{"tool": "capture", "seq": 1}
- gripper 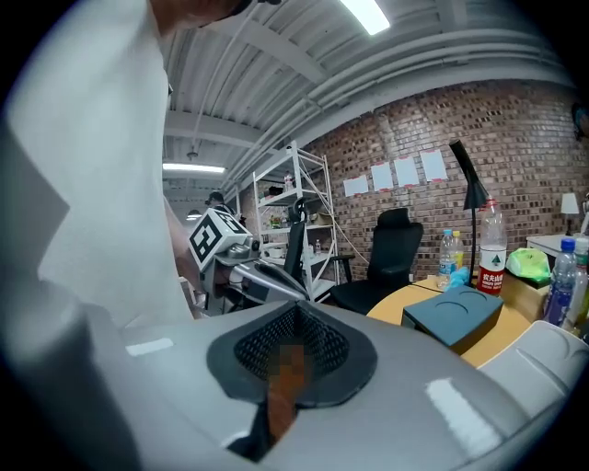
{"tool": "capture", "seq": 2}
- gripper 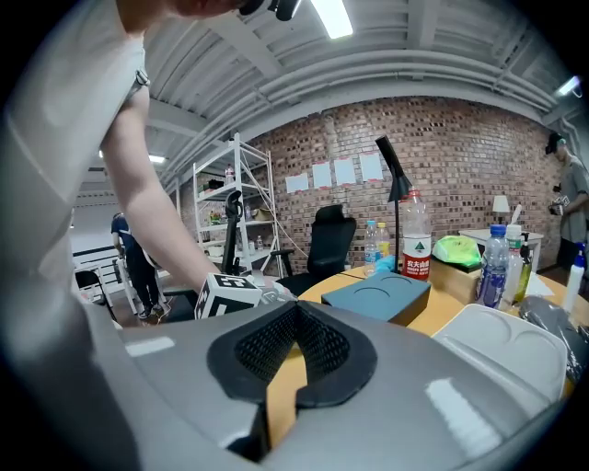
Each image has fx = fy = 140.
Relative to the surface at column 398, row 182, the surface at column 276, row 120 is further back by four feet.
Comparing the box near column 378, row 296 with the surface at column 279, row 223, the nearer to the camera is the box near column 378, row 296.
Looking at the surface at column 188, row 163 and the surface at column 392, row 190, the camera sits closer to the surface at column 392, row 190.
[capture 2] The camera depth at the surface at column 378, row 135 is four feet.
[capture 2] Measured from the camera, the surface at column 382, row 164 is four feet away.
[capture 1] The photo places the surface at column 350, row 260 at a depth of five feet.
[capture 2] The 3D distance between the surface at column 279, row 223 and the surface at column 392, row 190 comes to five feet.
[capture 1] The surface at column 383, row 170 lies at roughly four feet from the camera.
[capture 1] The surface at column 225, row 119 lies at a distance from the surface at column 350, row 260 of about nine feet.
